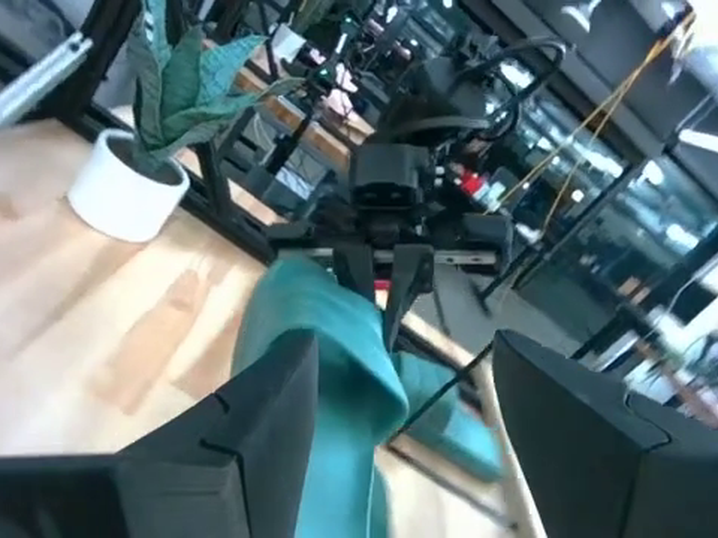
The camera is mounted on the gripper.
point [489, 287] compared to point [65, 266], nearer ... Point [65, 266]
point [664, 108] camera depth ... 163.6 in
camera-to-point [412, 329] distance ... 32.4 in
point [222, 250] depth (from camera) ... 24.6 in
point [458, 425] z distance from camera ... 24.2 in
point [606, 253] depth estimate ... 190.1 in
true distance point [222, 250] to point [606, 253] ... 196.0 in
